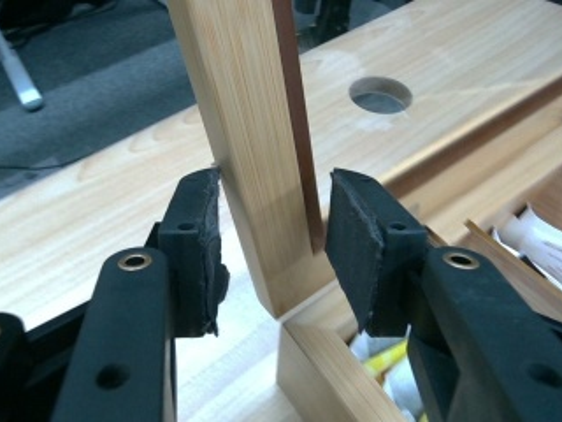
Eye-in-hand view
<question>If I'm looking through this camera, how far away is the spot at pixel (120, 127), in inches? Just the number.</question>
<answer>49.0</answer>
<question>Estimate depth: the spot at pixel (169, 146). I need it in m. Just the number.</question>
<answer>0.274</answer>
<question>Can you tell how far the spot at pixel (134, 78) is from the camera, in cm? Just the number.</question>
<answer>141.3</answer>
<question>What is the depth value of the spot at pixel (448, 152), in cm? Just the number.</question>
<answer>14.9</answer>
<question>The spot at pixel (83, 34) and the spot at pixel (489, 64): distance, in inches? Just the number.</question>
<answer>69.3</answer>
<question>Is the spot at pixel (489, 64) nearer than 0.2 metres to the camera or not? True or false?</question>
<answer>false</answer>
